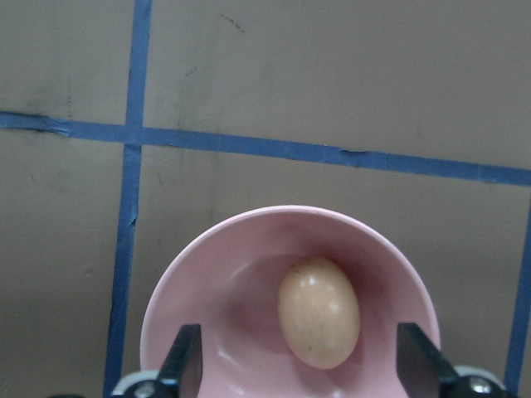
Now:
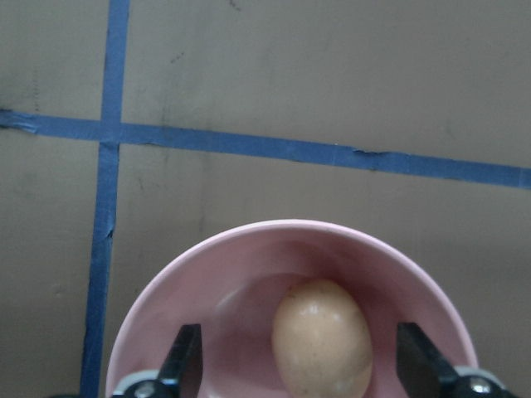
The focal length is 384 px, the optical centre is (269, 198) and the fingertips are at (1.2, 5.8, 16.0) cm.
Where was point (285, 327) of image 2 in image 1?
[289, 296]
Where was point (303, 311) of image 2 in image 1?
[304, 283]
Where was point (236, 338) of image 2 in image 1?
[244, 308]
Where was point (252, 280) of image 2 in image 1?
[257, 259]
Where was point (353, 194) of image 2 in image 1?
[340, 187]
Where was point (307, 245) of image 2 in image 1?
[304, 228]
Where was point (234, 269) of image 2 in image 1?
[241, 250]
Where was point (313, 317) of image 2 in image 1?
[312, 288]
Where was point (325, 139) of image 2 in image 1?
[316, 141]
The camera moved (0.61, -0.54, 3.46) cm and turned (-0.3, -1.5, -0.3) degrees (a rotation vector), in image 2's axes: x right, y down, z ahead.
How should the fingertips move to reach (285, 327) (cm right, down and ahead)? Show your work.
Match in image 1: (289, 296)
Lens distortion: small
Corrected for the turn = (289, 296) rotated by (0.3, 1.5, 0.3) degrees = (299, 294)
Parallax in y = 294 − 327 = -33 px
Pixels from centre = 294 − 198 = 96 px
Depth = (focal length × move down − pixels from centre × move ahead) ÷ parallax = (384 × (-0.54) − 96 × 3.46) ÷ (-33) = (-207.36 − 332.16) ÷ (-33) = -539.52 ÷ (-33) = 16.3 cm
Right of the camera = (x − centre x) × depth ÷ focal length = (285 − 269) × 16.3 ÷ 384 = 0.7 cm
Down from the camera = (y − centre y) × depth ÷ focal length = (327 − 198) × 16.3 ÷ 384 = 5.5 cm
Offset = (right, down, depth) − fingertips = (0.7, 5.5, 16.3) − (1.2, 5.8, 16.0) = (-0.5, -0.3, 0.3) cm
Would closing now pinch that exact spot? yes
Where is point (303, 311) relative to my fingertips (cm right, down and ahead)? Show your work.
Match in image 1: (304, 283)
Lens distortion: small
Corrected for the turn = (304, 283) rotated by (0.3, 1.5, 0.3) degrees = (314, 281)
Parallax in y = 281 − 311 = -30 px
Pixels from centre = 281 − 198 = 83 px
Depth = (focal length × move down − pixels from centre × move ahead) ÷ parallax = (384 × (-0.54) − 83 × 3.46) ÷ (-30) = (-207.36 − 287.18) ÷ (-30) = -494.54 ÷ (-30) = 16.5 cm
Right of the camera = (x − centre x) × depth ÷ focal length = (303 − 269) × 16.5 ÷ 384 = 1.5 cm
Down from the camera = (y − centre y) × depth ÷ focal length = (311 − 198) × 16.5 ÷ 384 = 4.9 cm
Offset = (right, down, depth) − fingertips = (1.5, 4.9, 16.5) − (1.2, 5.8, 16.0) = (0.3, -0.9, 0.5) cm
Would closing now pinch that exact spot? maybe
